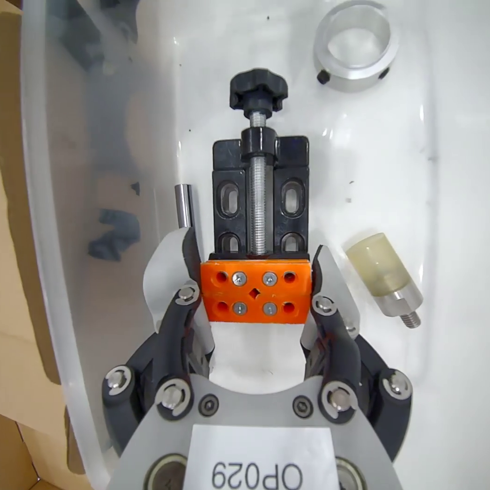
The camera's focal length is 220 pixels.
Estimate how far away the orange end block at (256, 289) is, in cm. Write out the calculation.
Physical size ~ 3.1 cm
Endpoints: (256, 259), (256, 322)
Size in pixels = 322 - 259 = 63 px
Distance from the camera = focal length * physical size / size in pixels = 220 * 3.1 / 63 = 10.8 cm
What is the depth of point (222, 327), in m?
0.18
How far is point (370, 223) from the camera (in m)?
0.15
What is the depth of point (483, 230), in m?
0.13
